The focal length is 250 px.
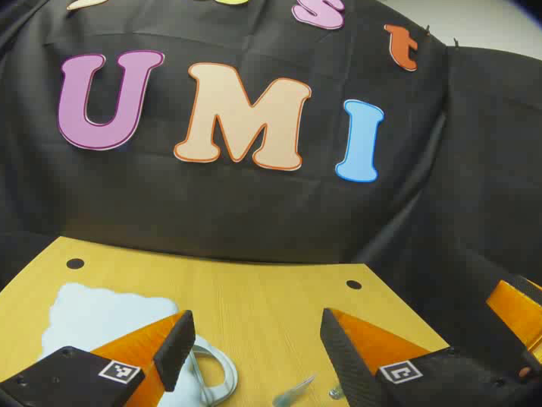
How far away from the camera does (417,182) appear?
772mm

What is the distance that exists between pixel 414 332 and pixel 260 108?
787 mm

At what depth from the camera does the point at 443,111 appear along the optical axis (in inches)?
28.39

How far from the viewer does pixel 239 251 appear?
2.320ft

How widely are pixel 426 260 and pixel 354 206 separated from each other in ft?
1.15

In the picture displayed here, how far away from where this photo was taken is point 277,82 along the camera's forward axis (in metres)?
0.55

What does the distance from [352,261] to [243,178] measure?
54.0 cm

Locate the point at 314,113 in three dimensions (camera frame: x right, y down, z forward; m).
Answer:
(0.121, -0.277, 0.612)

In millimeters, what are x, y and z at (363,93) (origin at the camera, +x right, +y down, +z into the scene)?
(281, -378, 625)

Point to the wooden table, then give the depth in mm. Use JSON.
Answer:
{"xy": [260, 298], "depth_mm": 567}

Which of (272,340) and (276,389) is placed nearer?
(276,389)

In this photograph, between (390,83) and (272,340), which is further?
(390,83)

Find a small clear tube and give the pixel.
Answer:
(294, 391)

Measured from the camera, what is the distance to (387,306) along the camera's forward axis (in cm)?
60.5

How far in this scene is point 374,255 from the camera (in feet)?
2.75

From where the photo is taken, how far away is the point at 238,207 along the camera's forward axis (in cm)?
65.2

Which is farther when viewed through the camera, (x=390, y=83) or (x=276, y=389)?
(x=390, y=83)

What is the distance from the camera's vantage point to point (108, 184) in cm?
53.6

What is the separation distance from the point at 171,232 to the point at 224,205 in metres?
0.18
